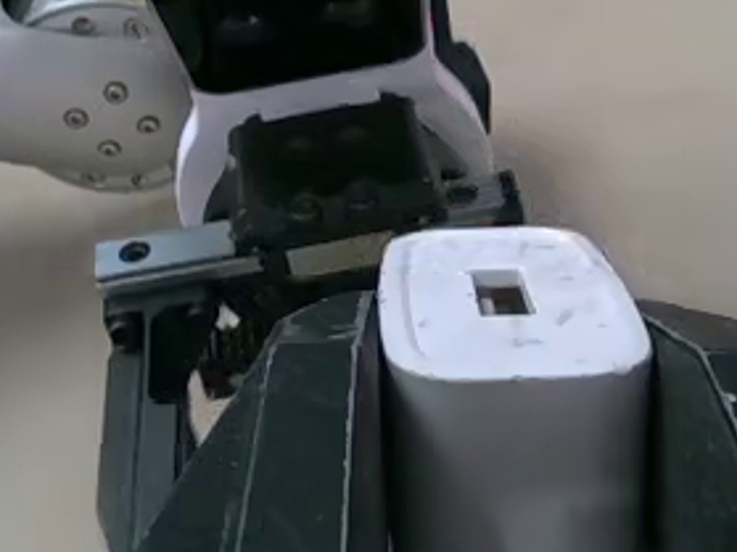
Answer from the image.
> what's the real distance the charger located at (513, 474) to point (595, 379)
approx. 1.0 cm
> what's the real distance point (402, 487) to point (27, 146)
approx. 20.3 cm
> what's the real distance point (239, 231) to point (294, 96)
approx. 3.1 cm
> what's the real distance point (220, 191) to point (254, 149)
approx. 1.4 cm
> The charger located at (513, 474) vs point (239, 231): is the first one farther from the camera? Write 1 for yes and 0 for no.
0
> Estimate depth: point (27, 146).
approx. 26.2 cm
